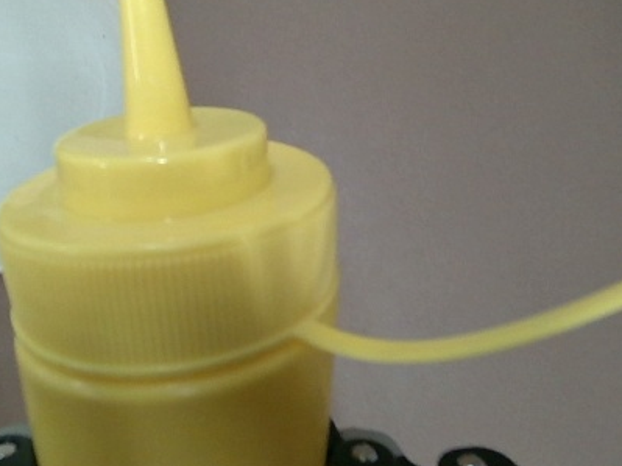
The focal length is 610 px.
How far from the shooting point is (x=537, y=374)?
1.092ft

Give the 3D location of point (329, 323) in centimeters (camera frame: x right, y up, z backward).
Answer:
(0.9, -4.6, -31.7)

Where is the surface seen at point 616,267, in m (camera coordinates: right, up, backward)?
(0.161, -0.017, -0.339)

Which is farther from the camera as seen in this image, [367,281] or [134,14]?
[367,281]

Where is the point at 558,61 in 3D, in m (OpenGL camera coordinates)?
(0.137, 0.096, -0.342)

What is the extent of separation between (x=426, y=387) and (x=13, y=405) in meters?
0.22

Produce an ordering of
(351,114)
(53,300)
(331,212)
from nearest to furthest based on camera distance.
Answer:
1. (53,300)
2. (331,212)
3. (351,114)

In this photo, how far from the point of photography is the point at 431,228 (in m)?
0.33

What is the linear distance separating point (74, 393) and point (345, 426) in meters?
0.26

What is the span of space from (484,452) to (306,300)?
0.675 feet

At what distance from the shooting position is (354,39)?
334 mm

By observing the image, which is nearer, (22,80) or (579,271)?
(22,80)

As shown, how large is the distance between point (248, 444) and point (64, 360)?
1.21 inches

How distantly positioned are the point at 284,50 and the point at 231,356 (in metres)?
0.27

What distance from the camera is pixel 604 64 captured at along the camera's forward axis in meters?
0.34

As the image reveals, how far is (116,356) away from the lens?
0.09 meters

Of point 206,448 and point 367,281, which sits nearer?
point 206,448

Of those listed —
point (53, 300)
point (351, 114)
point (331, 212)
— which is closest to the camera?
point (53, 300)

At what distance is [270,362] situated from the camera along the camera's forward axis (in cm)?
9.4

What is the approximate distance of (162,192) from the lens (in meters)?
0.09

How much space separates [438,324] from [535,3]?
18.7 cm

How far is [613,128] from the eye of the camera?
343 millimetres

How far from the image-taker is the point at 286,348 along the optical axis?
9.7 centimetres
